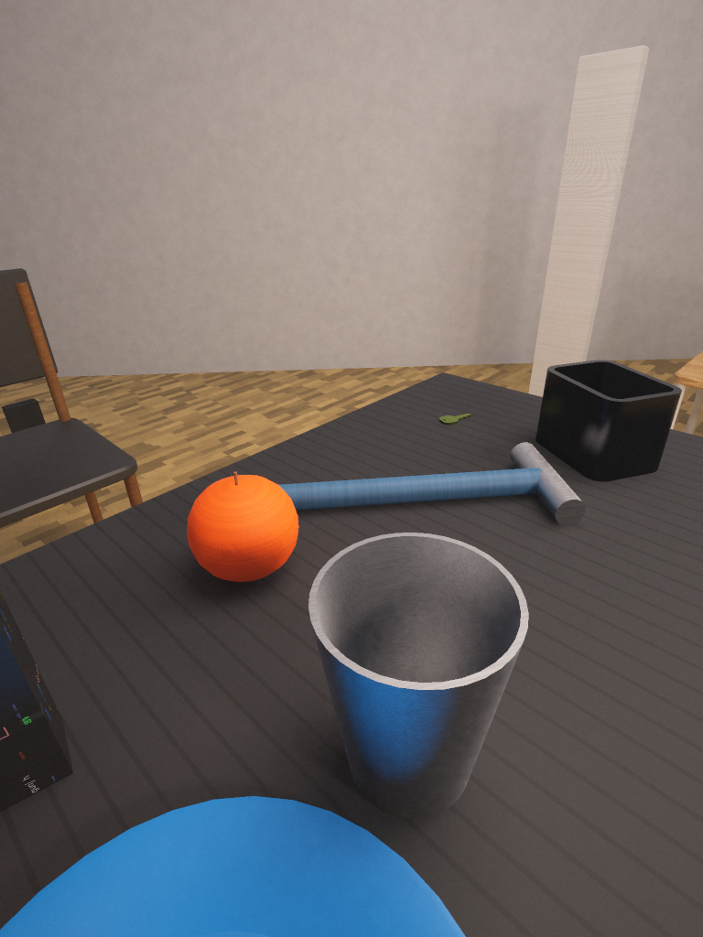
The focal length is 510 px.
Query: What distance separates the hammer at (449, 488) from the camera?
Result: ~18.5 inches
Query: What's the depth of the bin at (604, 422) in this frame?
Result: ~19.0 inches
Query: Estimate the camera's range to the key at (452, 419).
Result: ~25.2 inches
Query: What's the camera depth reading for the cup at (417, 637)?
Result: ~10.9 inches
